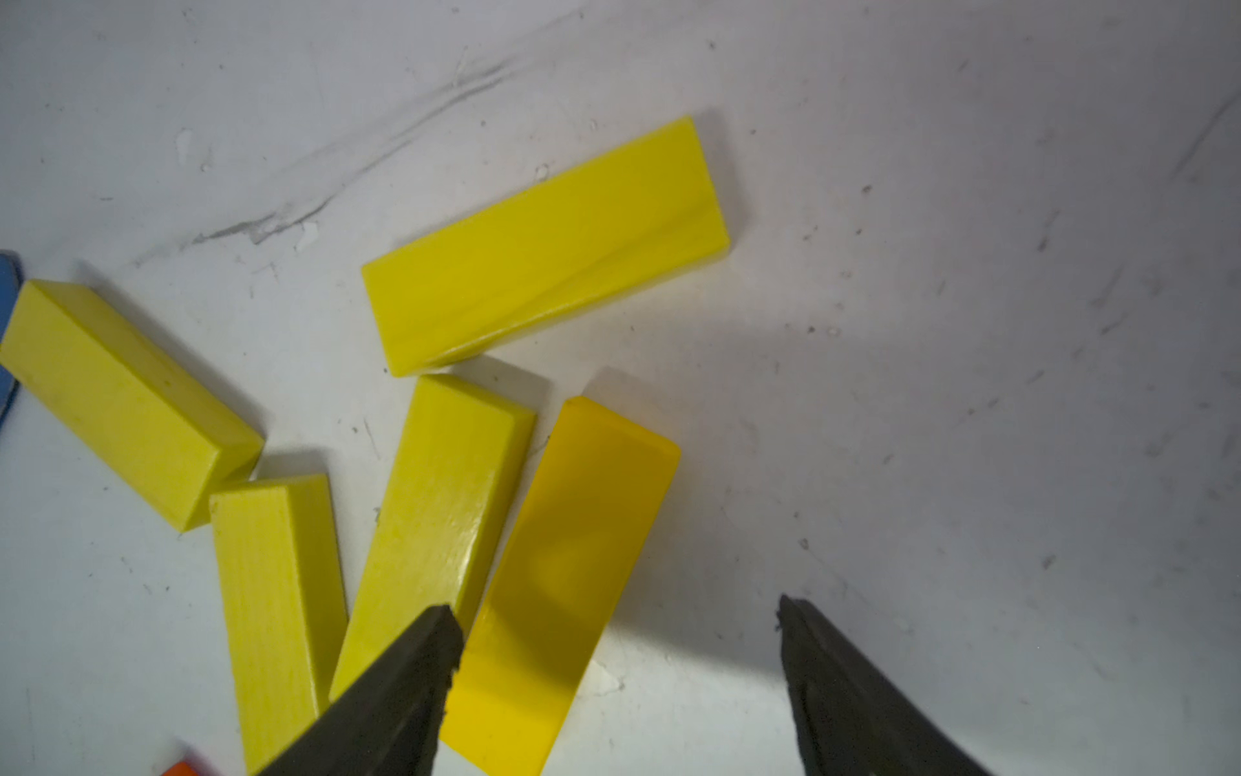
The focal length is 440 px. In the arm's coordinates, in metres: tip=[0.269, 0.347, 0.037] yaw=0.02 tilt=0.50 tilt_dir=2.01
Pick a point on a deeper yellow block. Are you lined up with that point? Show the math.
Deeper yellow block: pixel (572, 537)
Spot straight below the gripper: (623, 612)
Offset right in the picture ≈ -0.013 m
Offset up in the picture ≈ 0.016 m
Picture right, in the arm's axes = (cos(yaw), sin(yaw)) = (cos(0.02), sin(0.02)) = (1.000, 0.020)
Picture up, in the arm's axes = (-sin(yaw), cos(yaw)) = (-0.020, 1.000)
Move = offset right × picture right + offset up × picture up = -0.013 × (1.000, 0.020) + 0.016 × (-0.020, 1.000) = (-0.013, 0.016) m
Target = tip + move = (0.269, 0.347) + (-0.013, 0.016) = (0.256, 0.363) m
Length of the move = √((-0.013)² + 0.016²) = 0.021 m
Lined up (within 0.02 m)? 0.021 ≥ 0.02, so no
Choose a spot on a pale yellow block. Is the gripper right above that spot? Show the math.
Pale yellow block: pixel (437, 511)
Spot straight below the gripper: (623, 612)
Offset right in the picture ≈ -0.051 m
Offset up in the picture ≈ 0.019 m
Picture right, in the arm's axes = (cos(yaw), sin(yaw)) = (cos(0.02), sin(0.02)) = (1.000, 0.020)
Picture up, in the arm's axes = (-sin(yaw), cos(yaw)) = (-0.020, 1.000)
Move = offset right × picture right + offset up × picture up = -0.051 × (1.000, 0.020) + 0.019 × (-0.020, 1.000) = (-0.051, 0.018) m
Target = tip + move = (0.269, 0.347) + (-0.051, 0.018) = (0.218, 0.365) m
Length of the move = √((-0.051)² + 0.018²) = 0.054 m
Lined up (within 0.02 m)? 0.054 ≥ 0.02, so no
